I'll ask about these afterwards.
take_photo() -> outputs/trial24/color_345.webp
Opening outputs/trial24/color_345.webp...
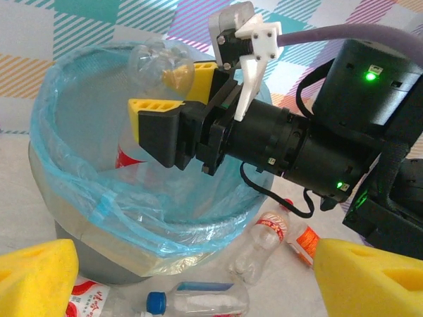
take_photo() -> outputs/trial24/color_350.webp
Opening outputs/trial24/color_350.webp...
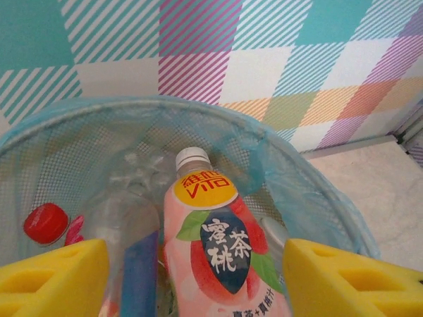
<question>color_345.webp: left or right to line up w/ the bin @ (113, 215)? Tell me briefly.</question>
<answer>It's left for the bin @ (113, 215).</answer>
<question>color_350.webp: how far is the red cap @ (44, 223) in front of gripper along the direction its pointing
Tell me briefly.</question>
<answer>The red cap @ (44, 223) is 9.4 centimetres ahead.</answer>
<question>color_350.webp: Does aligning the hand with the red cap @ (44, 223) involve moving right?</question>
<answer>no</answer>
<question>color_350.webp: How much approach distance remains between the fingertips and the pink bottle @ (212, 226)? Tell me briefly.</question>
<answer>Around 6.1 centimetres to go.</answer>
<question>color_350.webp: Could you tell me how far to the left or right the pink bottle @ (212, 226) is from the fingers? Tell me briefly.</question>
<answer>Probably 1.1 centimetres right.</answer>
